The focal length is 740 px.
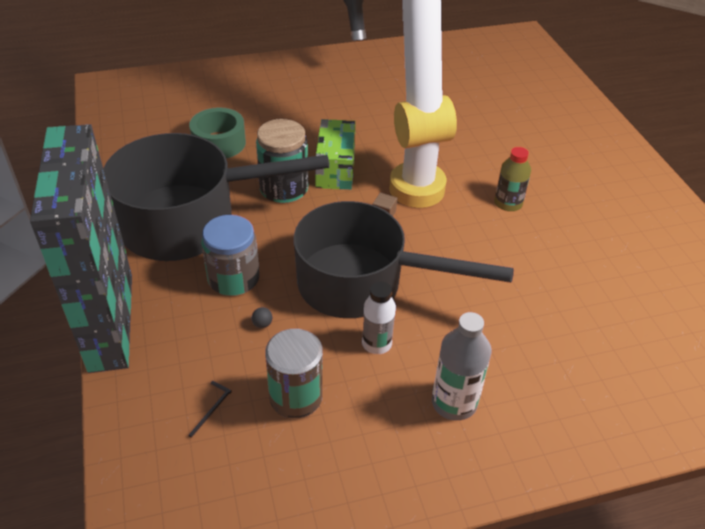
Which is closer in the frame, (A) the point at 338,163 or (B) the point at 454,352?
(B) the point at 454,352

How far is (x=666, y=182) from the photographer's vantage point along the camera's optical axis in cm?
139.5

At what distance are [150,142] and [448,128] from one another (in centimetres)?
50.9

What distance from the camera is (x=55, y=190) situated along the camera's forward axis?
88.7 cm

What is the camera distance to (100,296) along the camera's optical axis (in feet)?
3.127

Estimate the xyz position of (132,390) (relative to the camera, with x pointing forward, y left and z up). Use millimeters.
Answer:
(1039, 308, -176)

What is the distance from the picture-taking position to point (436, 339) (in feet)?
3.664

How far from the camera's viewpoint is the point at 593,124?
5.001ft

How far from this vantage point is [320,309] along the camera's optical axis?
1142 millimetres

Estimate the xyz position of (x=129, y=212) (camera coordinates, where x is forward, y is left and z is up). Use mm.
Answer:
(1150, 345, 81)

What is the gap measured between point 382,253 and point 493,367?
27.5cm

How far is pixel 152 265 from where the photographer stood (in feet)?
3.970

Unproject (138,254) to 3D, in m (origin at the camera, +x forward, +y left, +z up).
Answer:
(1.223, 0.353, 0.017)

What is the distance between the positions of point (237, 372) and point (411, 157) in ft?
1.580

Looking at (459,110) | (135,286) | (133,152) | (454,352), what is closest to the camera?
(454,352)

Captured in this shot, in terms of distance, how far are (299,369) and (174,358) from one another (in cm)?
24.0

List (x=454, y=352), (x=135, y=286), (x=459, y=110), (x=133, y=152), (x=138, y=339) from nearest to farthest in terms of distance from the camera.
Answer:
(x=454, y=352)
(x=138, y=339)
(x=135, y=286)
(x=133, y=152)
(x=459, y=110)

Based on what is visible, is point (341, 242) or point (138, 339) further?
point (341, 242)

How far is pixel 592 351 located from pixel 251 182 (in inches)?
26.23

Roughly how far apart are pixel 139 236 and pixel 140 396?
0.914ft

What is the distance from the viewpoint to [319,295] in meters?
1.120

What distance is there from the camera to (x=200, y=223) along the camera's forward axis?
1186 mm

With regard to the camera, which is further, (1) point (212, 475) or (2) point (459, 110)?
(2) point (459, 110)
